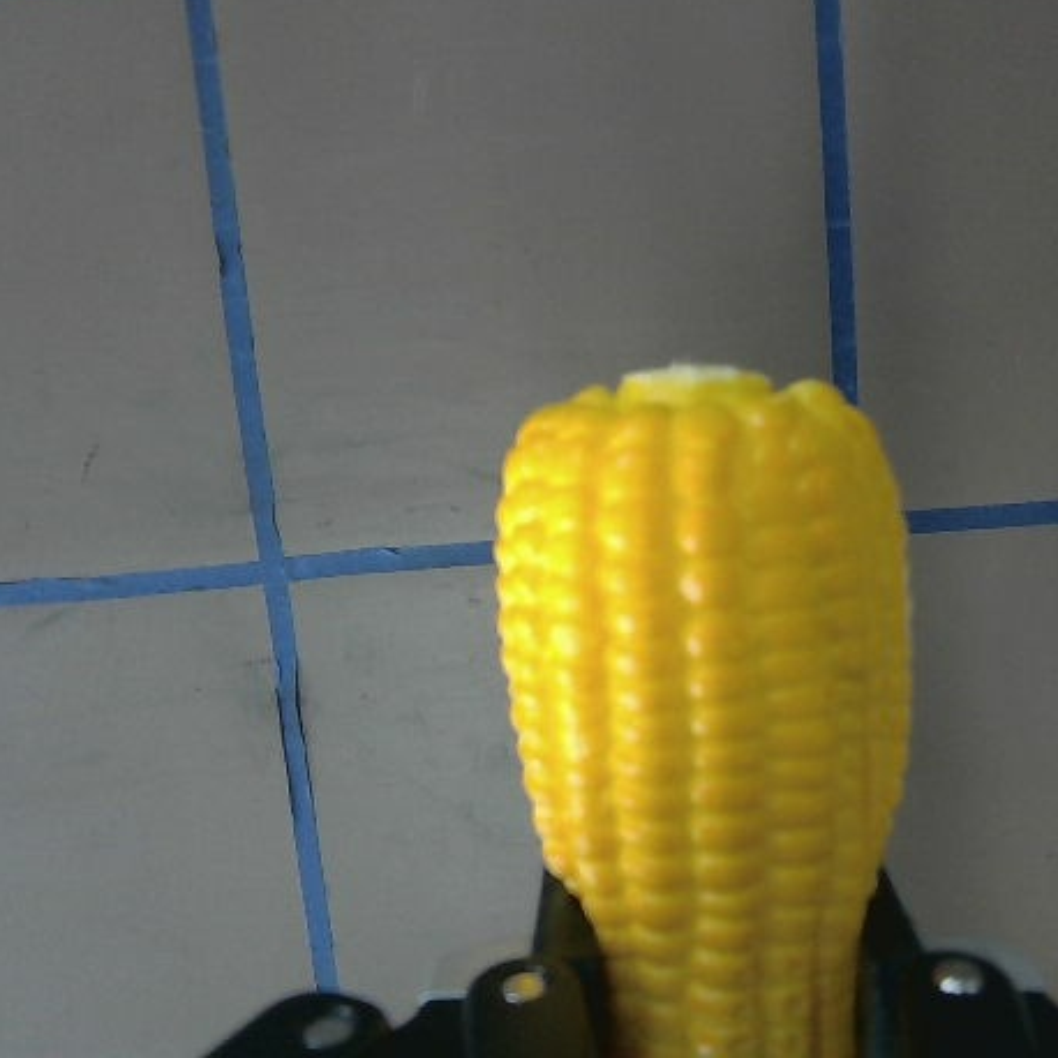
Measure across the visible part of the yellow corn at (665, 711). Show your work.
Actual size ≈ 4.8 cm
Edge pixels: (511, 711), (909, 711)
Size in the image = 909 - 511 = 398 px
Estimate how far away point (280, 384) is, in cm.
43.1
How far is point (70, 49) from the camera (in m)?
0.411
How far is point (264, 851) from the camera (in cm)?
46.4
